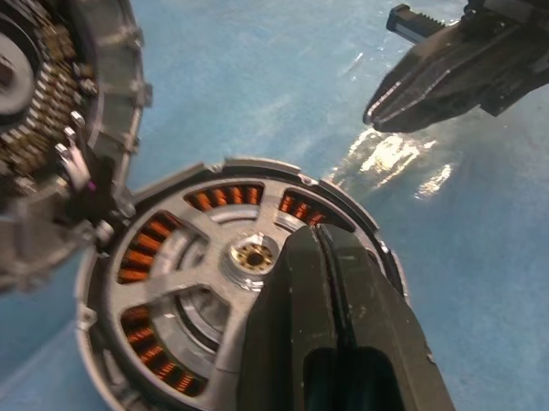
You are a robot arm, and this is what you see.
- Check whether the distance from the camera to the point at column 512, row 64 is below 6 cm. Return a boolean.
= false
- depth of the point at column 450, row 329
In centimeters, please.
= 15.7
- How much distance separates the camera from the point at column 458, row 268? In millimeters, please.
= 179
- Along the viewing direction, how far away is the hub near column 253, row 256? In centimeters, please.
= 11.1
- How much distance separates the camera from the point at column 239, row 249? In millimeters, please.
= 112
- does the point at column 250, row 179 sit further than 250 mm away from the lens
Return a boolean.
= false
